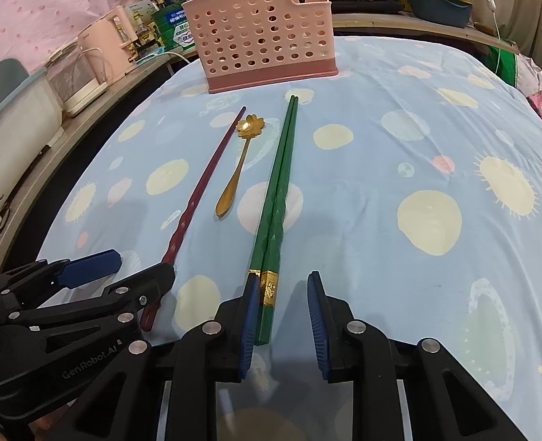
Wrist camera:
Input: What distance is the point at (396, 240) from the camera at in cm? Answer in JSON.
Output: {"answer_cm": 12.9}
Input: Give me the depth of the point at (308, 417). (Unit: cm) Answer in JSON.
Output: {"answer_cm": 8.6}
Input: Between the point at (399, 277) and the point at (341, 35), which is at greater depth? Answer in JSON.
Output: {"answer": "point at (341, 35)"}
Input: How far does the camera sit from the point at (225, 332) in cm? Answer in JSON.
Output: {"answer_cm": 7.4}
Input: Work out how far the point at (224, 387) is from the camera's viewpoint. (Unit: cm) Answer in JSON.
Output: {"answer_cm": 10.3}
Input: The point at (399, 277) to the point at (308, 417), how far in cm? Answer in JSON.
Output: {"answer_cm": 8.5}
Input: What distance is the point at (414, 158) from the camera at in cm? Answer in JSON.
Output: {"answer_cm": 16.0}
